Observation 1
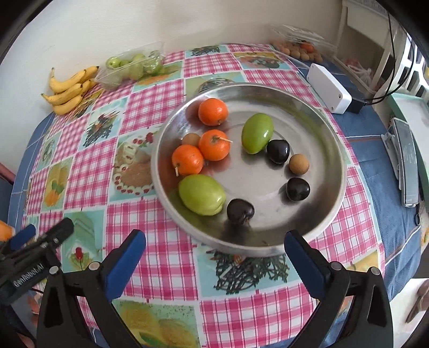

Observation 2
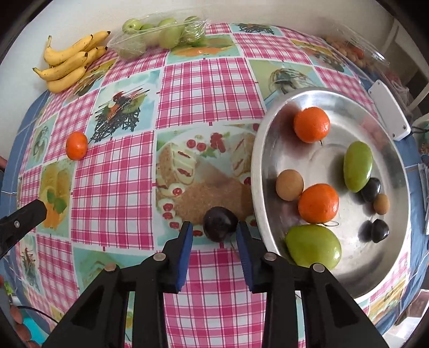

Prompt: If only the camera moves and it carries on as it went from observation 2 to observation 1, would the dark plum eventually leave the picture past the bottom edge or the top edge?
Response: the top edge

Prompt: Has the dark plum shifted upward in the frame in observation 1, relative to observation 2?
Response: yes

